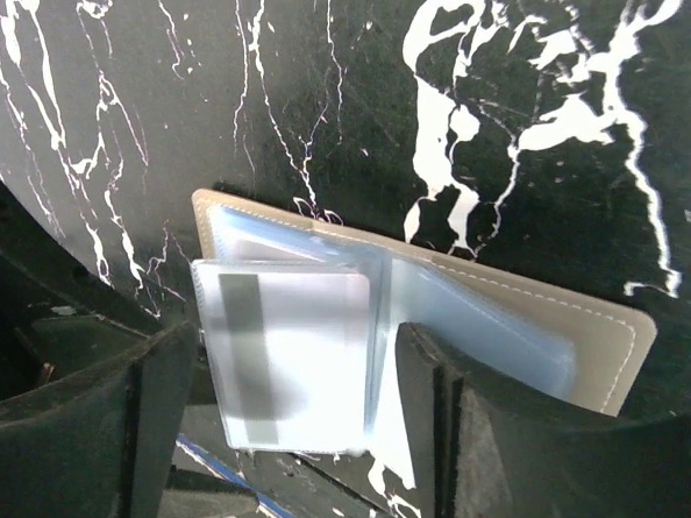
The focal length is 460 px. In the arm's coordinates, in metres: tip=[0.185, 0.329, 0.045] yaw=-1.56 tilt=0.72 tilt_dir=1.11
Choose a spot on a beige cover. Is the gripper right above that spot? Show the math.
Beige cover: at (612, 336)
Where the gripper would land: (306, 320)
Error right in the image ≈ 0.082 m
Error up in the image ≈ 0.018 m, after correcting for the viewing angle (in raw pixels, the point is below the landing spot)
Image right, in the arm's axes = (cos(yaw), sin(yaw)) = (cos(-1.56), sin(-1.56)) = (0.011, -1.000)
Image up, in the arm's axes = (-sin(yaw), cos(yaw)) = (1.000, 0.011)
Move = error right * image right + error up * image up = 0.082 * (0.011, -1.000) + 0.018 * (1.000, 0.011) = (0.019, -0.082) m
Target = tip + move = (0.185, 0.329) + (0.019, -0.082) = (0.204, 0.247) m
Distance to move = sqrt(0.019^2 + (-0.082)^2) = 0.084 m
Lined up (within 0.02 m)? 0.084 >= 0.02, so no
